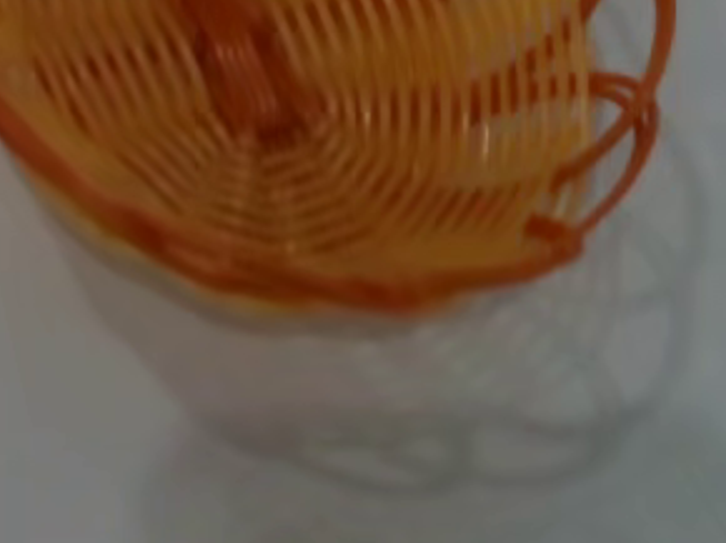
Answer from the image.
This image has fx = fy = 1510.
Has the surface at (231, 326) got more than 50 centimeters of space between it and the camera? no
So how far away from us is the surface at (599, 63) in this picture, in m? Somewhere near 0.289 meters.
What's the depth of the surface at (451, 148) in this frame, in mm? The camera is 261 millimeters from the surface at (451, 148).
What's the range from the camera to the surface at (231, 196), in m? The camera is 0.253 meters from the surface at (231, 196).
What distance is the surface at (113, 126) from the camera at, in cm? Estimated at 25.1 centimeters.
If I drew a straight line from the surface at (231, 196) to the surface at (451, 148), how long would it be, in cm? About 3.9 centimeters, straight-line.
